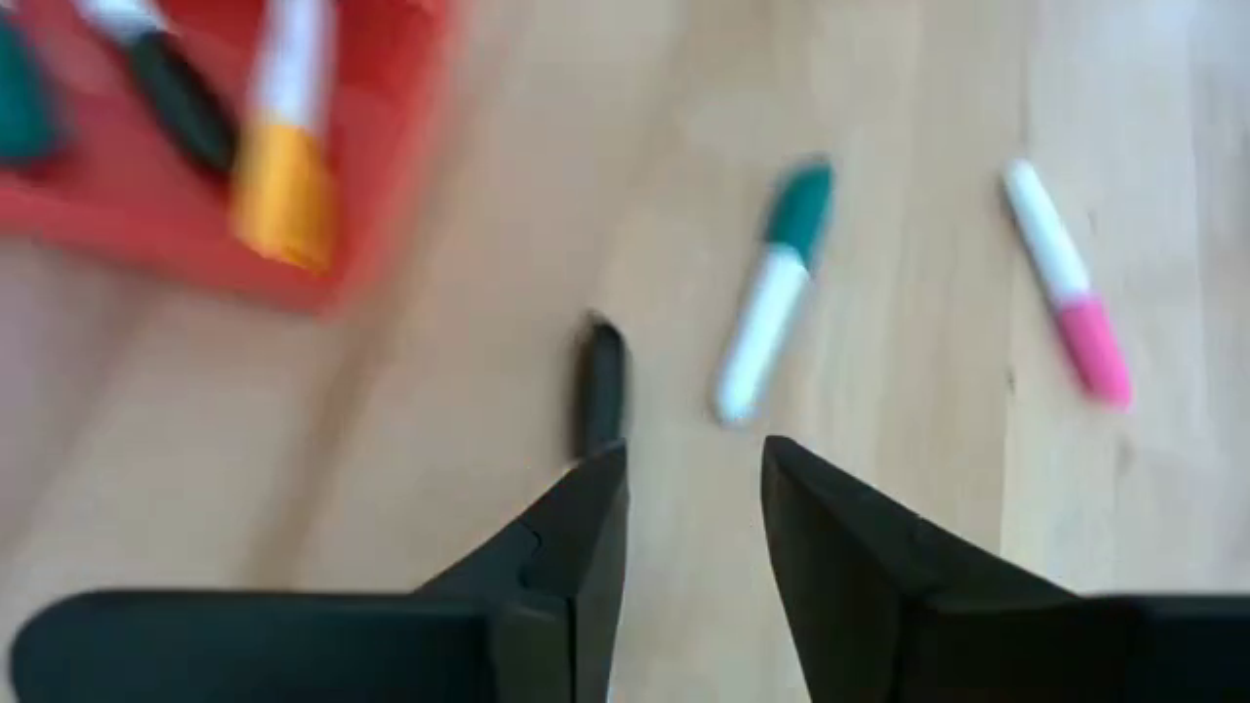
**What depth would a depth sensor at the camera report for the red-capped marker located at (x=1079, y=309)?**
21.5cm

**Could you tell me whether the teal cap located at (x=805, y=196) would fit into a gap 3cm wide?**
yes

**How much distance lies between the red-capped marker located at (x=1079, y=309) and the teal cap located at (x=805, y=196), point to point?**
11.0cm

